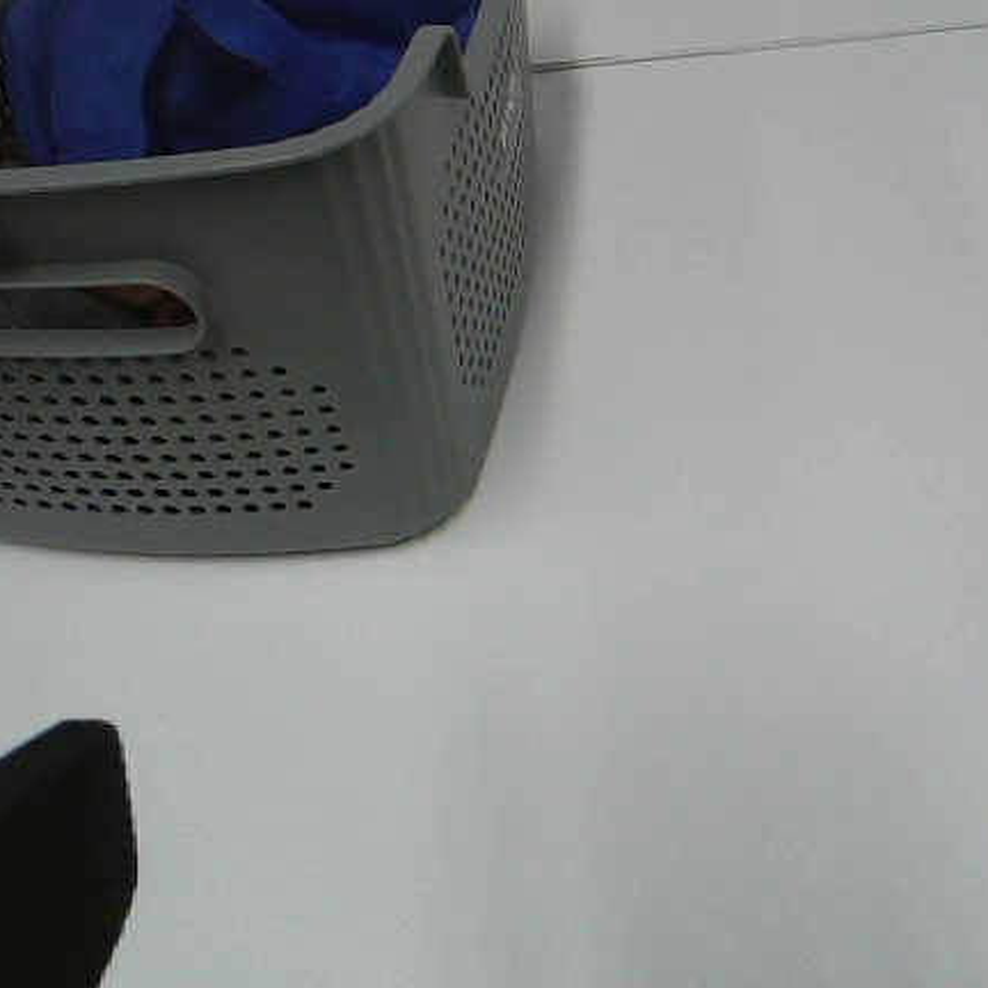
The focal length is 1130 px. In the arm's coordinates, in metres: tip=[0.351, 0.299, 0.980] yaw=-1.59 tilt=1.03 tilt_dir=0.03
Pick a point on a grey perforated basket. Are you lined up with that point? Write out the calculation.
Grey perforated basket: pixel (282, 346)
Going straight down, the gripper lands: below the picture
Error right in the picture ≈ -0.104 m
Error up in the picture ≈ 0.218 m
Picture right, in the arm's axes = (cos(yaw), sin(yaw)) = (cos(-1.59), sin(-1.59)) = (-0.019, -1.000)
Picture up, in the arm's axes = (-sin(yaw), cos(yaw)) = (1.000, -0.019)
Move = error right × picture right + error up × picture up = -0.104 × (-0.019, -1.000) + 0.218 × (1.000, -0.019) = (0.220, 0.100) m
Goal = tip + move = (0.351, 0.299) + (0.220, 0.100) = (0.571, 0.399) m
Length of the move = √(0.220² + 0.100²) = 0.242 m
Lined up (within 0.02 m)? 0.242 ≥ 0.02, so no
